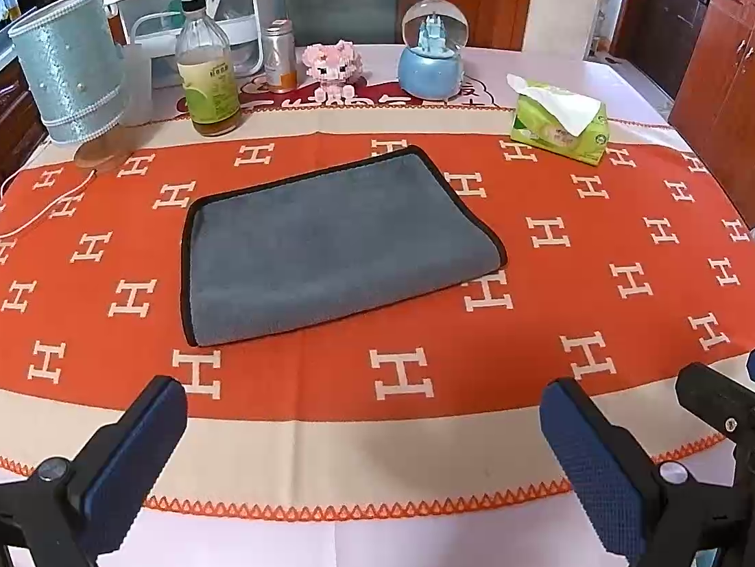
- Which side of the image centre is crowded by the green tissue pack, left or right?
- Right
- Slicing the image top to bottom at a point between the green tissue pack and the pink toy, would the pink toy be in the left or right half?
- Left
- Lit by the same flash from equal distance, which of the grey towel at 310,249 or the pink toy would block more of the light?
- The grey towel
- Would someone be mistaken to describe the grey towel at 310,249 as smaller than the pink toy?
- Yes
